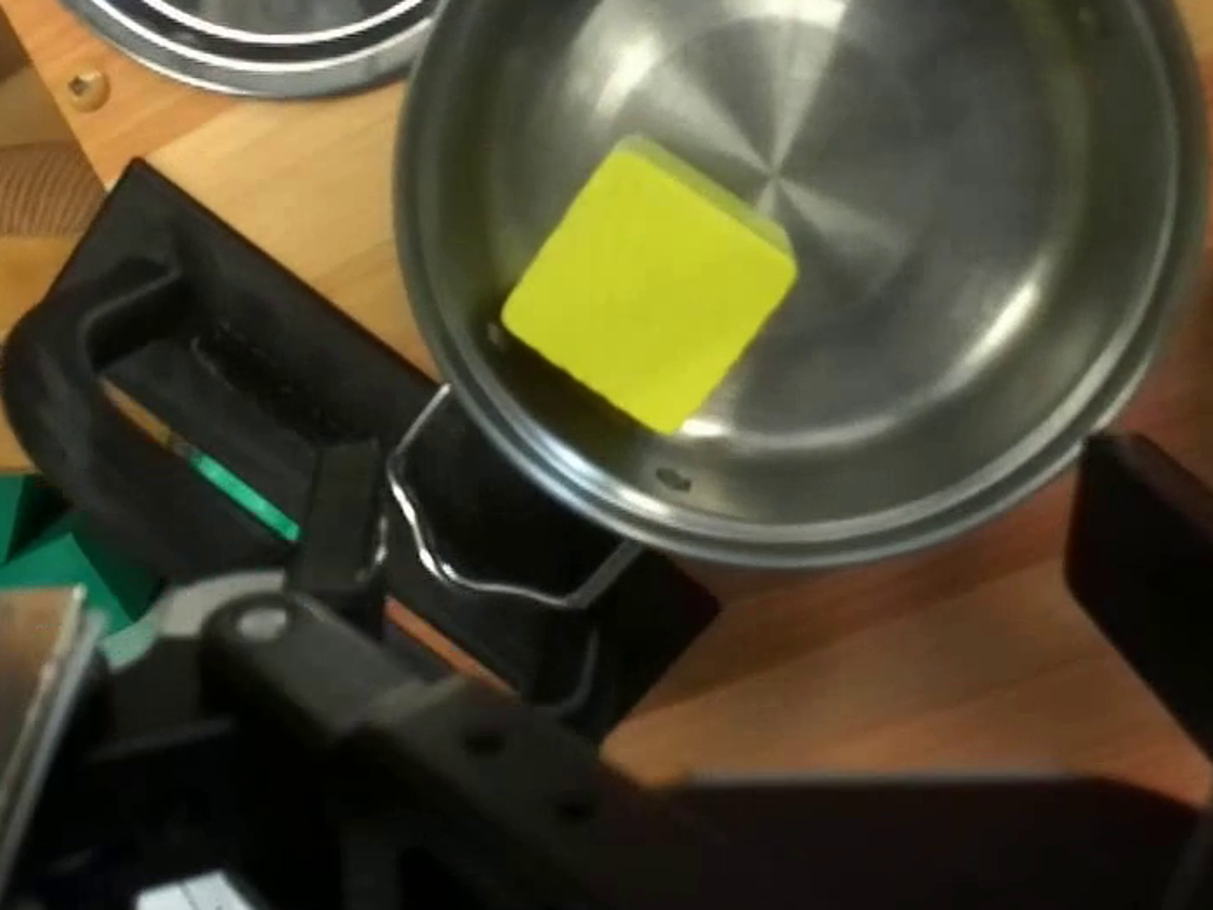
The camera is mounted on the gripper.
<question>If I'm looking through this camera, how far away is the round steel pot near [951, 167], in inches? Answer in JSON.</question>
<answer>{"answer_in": 7.9}</answer>
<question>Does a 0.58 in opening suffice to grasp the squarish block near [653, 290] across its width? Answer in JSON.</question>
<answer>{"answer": false}</answer>
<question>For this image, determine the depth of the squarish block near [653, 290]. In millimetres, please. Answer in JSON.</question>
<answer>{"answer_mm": 190}</answer>
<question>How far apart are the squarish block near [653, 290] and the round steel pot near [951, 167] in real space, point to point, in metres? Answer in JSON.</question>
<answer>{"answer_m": 0.054}</answer>
